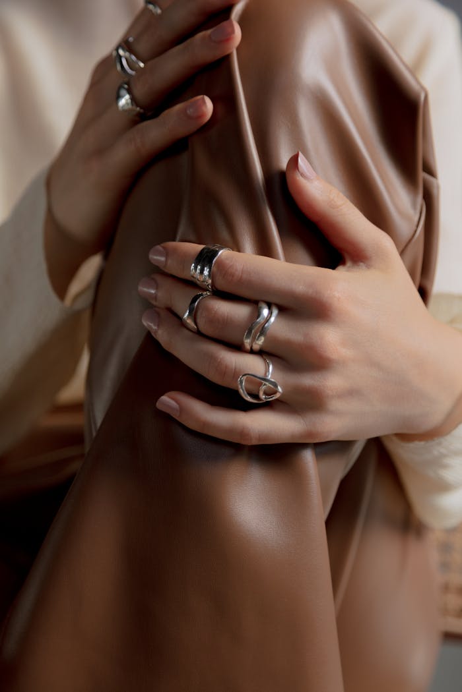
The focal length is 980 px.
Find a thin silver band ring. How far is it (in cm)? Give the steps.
Position in the image: (192, 310)
Endpoints: (186, 328), (203, 291)
Size in pixels = sqrt((203 - 186)^2 + (328 - 291)^2) = 41 px
Actual size ≈ 1.6 cm
Distance from the camera = focal length * actual size / size in pixels = 980 * 1.6 / 41 = 38.2 cm
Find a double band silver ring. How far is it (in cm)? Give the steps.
Position in the image: (260, 327)
Endpoints: (247, 352), (272, 303)
Size in pixels = sqrt((272 - 247)^2 + (352 - 303)^2) = 55 px
Actual size ≈ 2.1 cm
Distance from the camera = focal length * actual size / size in pixels = 980 * 2.1 / 55 = 37.4 cm
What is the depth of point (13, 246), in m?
0.521
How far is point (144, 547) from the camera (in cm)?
38.1
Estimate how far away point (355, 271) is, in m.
0.391
